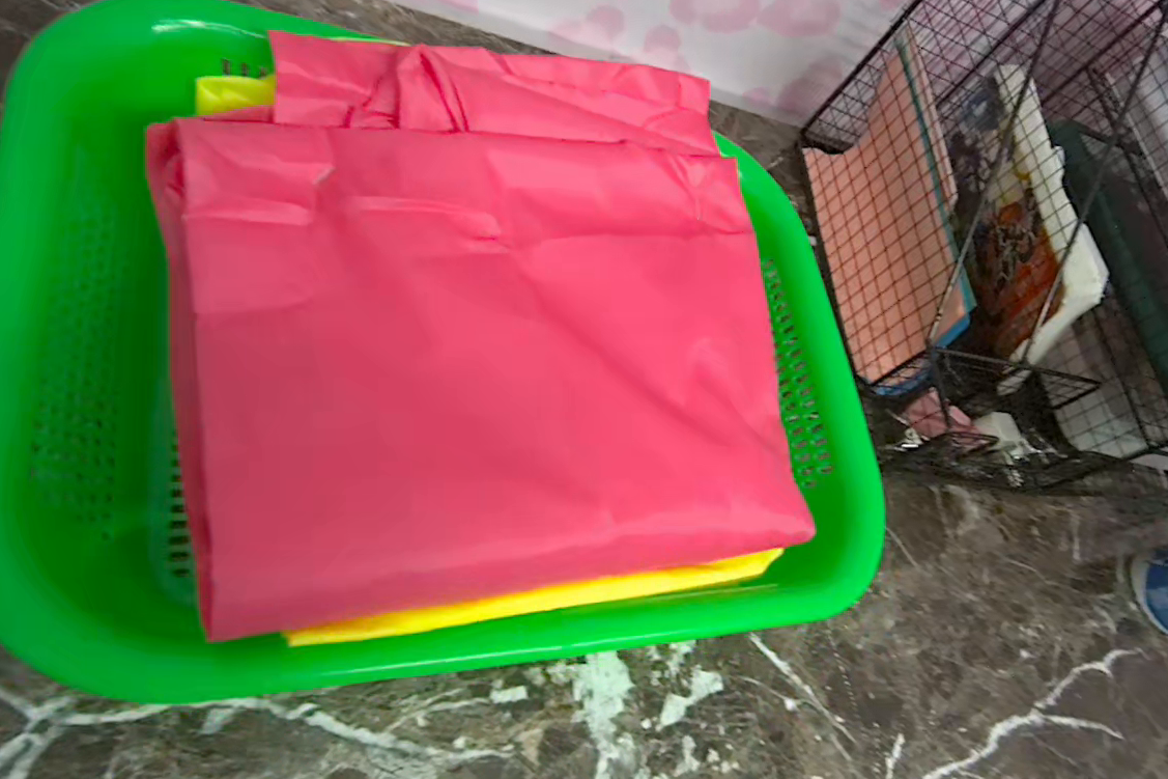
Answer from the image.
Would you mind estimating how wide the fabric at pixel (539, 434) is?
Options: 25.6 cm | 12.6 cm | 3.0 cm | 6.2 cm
25.6 cm
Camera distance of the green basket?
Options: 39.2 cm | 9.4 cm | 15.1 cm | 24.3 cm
24.3 cm
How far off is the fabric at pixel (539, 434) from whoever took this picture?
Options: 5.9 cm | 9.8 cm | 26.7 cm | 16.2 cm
26.7 cm
